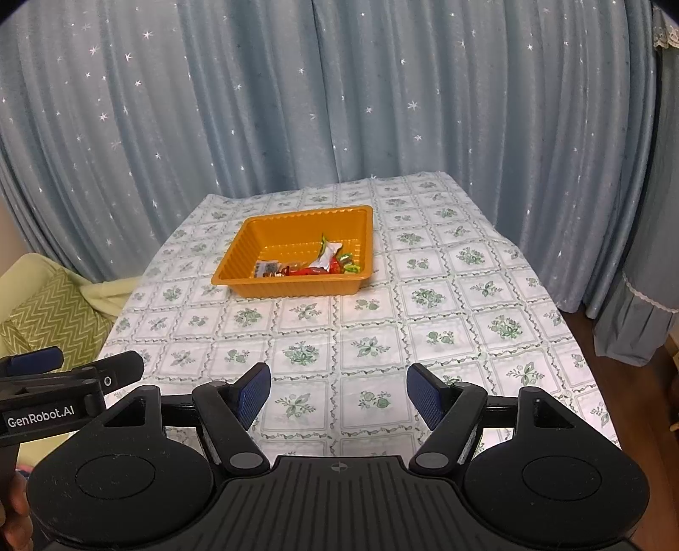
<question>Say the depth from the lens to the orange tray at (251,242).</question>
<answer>~641 millimeters</answer>
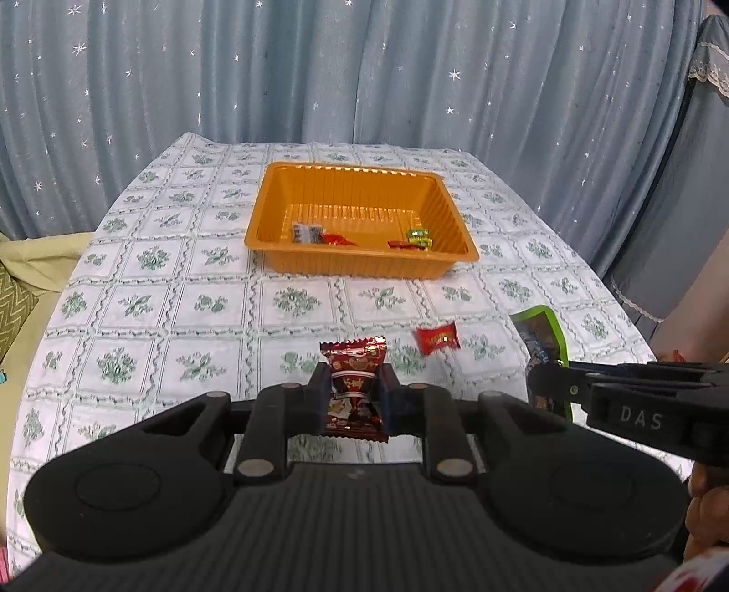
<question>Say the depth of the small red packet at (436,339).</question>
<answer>~352 millimeters</answer>
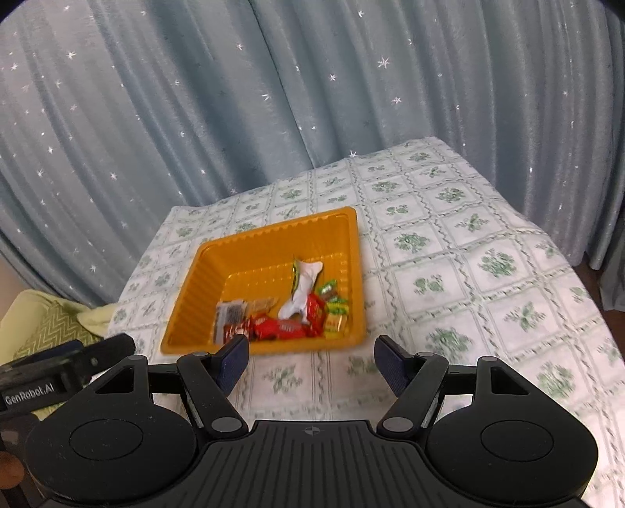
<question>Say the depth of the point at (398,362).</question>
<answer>~101 millimeters</answer>
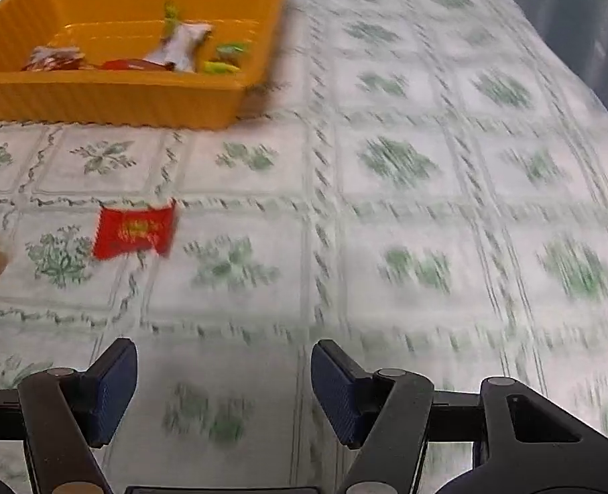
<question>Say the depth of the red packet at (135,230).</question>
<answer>~269 millimeters</answer>
